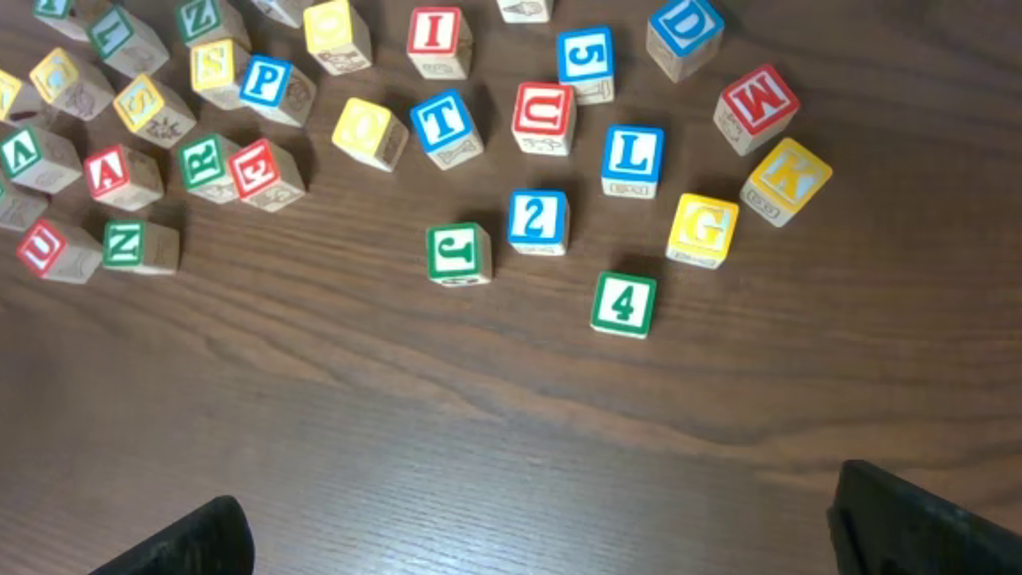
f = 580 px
The block near (788,178) appears at a camera distance of 29.4 cm.
The distance between the lens and the cube near (636,142) is 31.0 cm.
From the image, the width of the cube near (636,142) is estimated at 3.0 cm.
